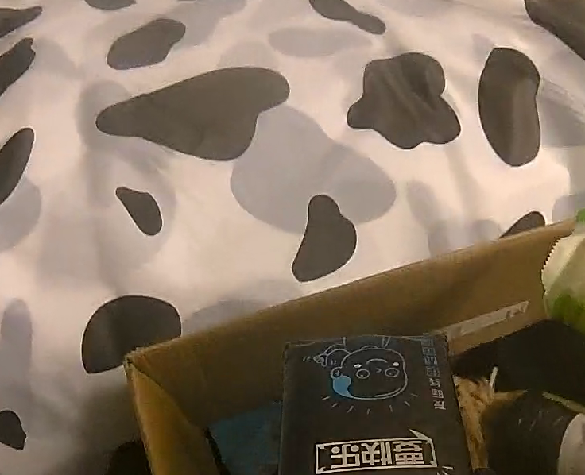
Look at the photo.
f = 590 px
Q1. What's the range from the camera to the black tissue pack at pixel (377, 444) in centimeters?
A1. ~13.2cm

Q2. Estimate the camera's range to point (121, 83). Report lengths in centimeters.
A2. ~34.8cm

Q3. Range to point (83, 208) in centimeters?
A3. ~28.9cm

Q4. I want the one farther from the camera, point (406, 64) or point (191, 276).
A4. point (406, 64)

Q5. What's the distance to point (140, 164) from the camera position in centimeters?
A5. ~30.5cm

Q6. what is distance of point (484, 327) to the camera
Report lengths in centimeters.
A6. ~29.3cm

